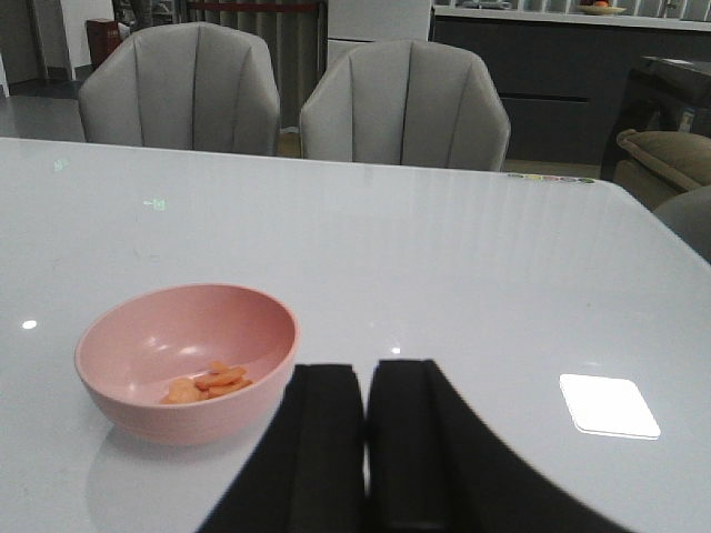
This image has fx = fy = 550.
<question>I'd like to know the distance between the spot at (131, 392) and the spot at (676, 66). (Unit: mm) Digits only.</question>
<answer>2001</answer>
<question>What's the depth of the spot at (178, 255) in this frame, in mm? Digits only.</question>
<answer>570</answer>
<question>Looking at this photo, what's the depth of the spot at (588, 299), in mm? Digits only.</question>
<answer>535</answer>
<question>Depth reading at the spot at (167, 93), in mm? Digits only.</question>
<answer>1369</answer>
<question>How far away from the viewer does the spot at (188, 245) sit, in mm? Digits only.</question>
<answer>593</answer>
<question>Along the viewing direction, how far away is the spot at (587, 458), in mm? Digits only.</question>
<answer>350</answer>
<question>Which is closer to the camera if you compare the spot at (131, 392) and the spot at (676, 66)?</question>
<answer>spot at (131, 392)</answer>
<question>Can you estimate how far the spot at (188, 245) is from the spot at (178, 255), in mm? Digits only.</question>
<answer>25</answer>
